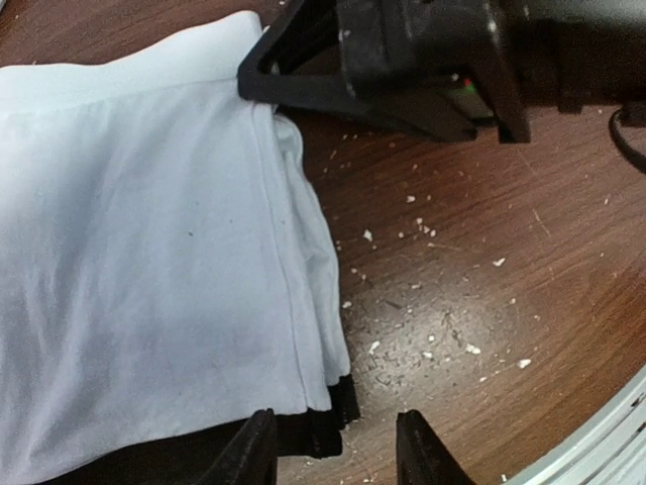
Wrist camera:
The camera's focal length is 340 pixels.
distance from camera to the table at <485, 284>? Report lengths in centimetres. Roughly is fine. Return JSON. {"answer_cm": 14}
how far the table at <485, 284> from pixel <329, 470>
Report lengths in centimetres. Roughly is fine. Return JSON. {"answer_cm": 11}
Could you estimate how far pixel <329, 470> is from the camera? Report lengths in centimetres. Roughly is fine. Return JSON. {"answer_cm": 13}
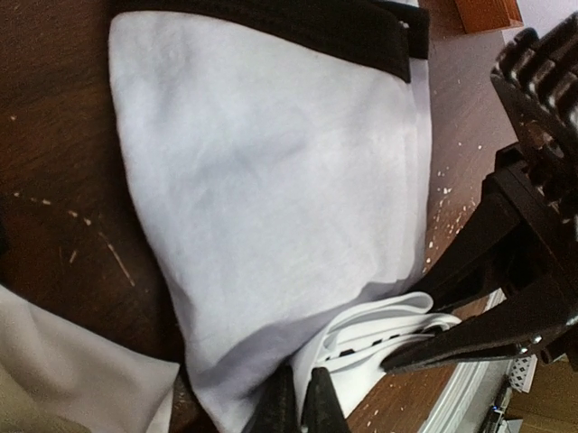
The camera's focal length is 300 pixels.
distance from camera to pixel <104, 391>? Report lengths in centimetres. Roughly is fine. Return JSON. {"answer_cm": 5}
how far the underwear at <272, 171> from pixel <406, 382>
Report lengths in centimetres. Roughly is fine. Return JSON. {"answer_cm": 17}
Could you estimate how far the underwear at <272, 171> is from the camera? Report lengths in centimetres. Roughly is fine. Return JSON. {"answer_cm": 8}
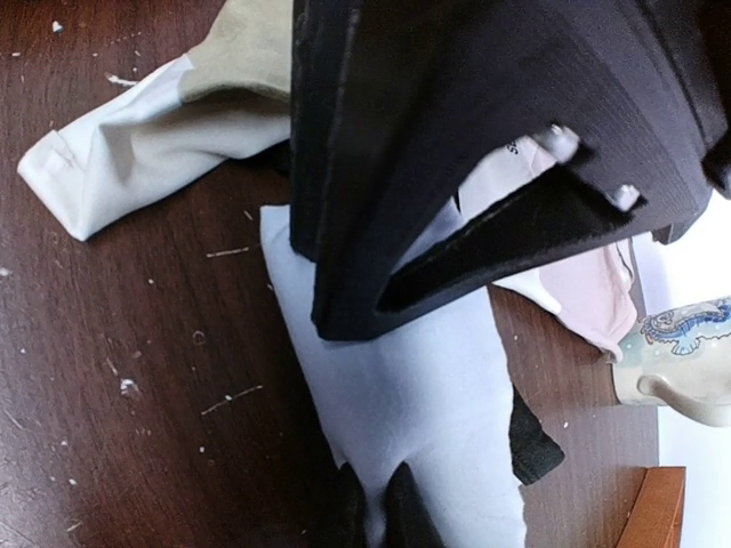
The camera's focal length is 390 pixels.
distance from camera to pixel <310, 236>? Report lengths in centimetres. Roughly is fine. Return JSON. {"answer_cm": 9}
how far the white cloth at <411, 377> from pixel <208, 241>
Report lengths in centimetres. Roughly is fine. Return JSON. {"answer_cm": 6}
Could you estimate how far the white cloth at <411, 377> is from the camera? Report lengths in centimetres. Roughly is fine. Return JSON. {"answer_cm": 9}
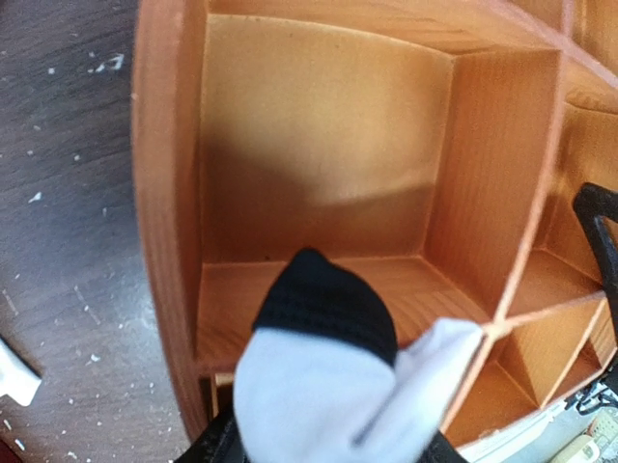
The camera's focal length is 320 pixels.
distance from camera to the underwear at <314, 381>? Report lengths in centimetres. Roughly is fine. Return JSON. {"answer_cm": 6}
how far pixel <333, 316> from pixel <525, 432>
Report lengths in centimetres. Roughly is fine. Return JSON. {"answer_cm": 39}
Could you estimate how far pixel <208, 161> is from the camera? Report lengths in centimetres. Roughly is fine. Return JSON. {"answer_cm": 9}
